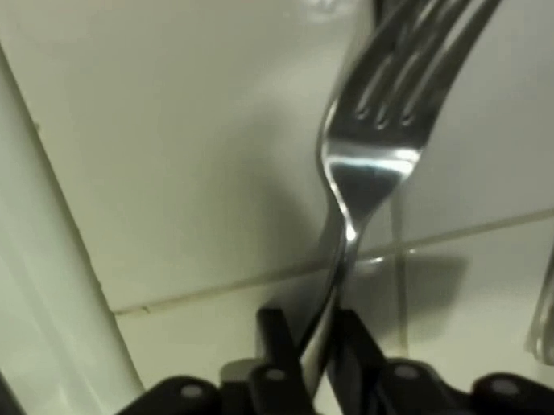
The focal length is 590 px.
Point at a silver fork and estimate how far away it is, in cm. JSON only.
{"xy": [382, 111], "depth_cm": 13.5}
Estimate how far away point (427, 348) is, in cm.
18.4
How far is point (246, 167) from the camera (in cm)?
14.4
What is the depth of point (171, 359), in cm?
17.9
